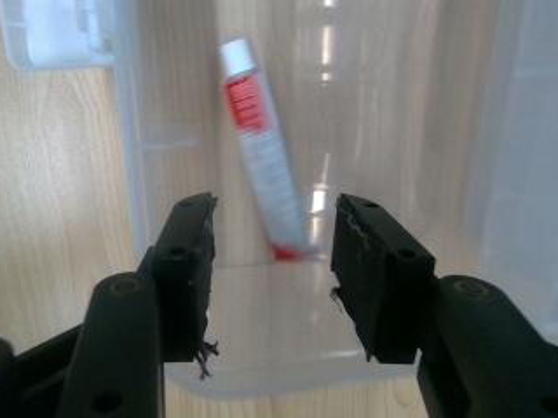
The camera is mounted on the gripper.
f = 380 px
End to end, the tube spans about 13 centimeters.
